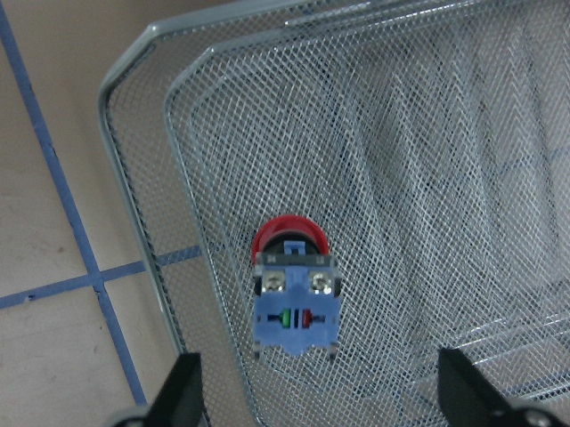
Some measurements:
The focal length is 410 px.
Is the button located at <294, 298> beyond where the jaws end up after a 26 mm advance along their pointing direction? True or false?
True
